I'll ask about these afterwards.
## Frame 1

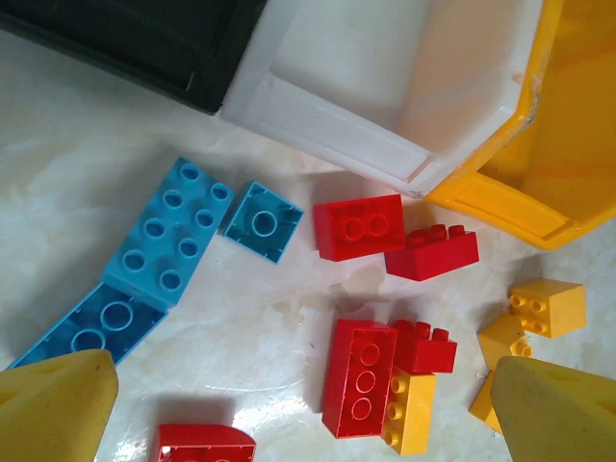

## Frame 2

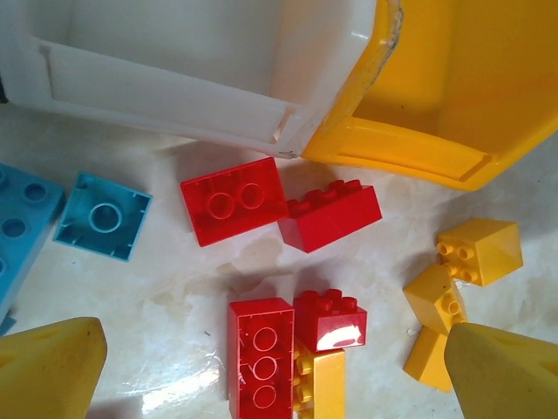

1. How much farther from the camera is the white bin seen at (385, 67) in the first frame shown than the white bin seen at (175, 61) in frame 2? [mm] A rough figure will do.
64 mm.
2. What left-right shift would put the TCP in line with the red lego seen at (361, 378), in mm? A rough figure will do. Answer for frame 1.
Right: 33 mm.
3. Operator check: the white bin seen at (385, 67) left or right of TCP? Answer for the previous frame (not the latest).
Right.
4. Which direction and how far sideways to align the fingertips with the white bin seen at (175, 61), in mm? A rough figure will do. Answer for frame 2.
Left: 52 mm.
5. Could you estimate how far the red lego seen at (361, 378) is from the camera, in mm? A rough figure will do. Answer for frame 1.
218 mm.
